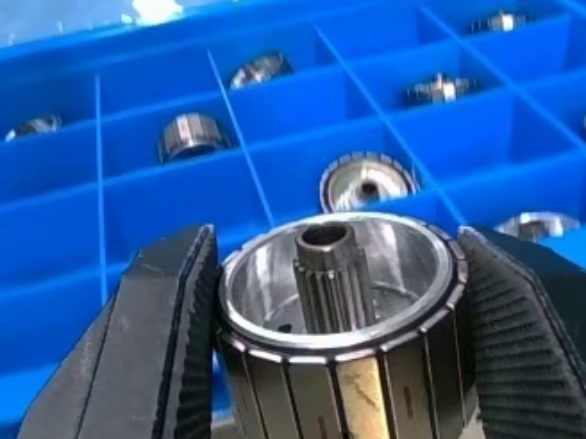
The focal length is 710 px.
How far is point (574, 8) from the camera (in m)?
0.32
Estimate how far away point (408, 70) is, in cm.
32.0
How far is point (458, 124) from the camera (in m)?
0.28
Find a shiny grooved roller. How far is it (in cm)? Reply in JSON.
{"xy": [345, 336], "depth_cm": 8.0}
